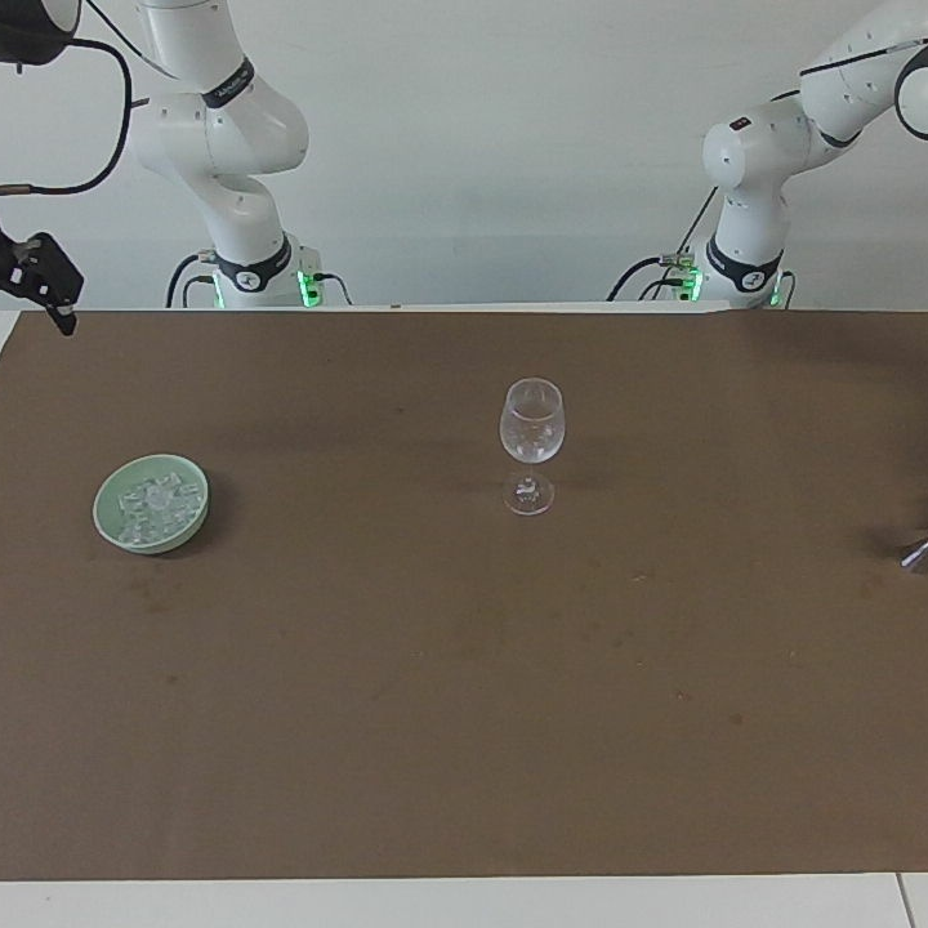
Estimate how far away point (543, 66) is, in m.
1.557
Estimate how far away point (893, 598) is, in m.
0.967
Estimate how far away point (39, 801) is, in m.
0.817
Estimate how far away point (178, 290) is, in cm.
143.2
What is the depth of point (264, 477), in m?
1.056
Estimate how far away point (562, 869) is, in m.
0.787
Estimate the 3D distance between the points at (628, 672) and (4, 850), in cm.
66.9
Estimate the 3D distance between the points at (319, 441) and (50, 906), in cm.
59.5
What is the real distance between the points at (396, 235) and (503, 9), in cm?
56.6
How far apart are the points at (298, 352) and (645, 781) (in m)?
0.769
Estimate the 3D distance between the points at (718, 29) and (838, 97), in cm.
65.7
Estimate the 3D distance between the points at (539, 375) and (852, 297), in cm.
132.4
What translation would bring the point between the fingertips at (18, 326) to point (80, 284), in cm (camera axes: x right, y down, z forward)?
8.2, -2.8, -4.7
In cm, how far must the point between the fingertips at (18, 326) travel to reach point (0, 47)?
27.0
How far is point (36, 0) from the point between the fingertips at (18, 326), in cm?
30.3
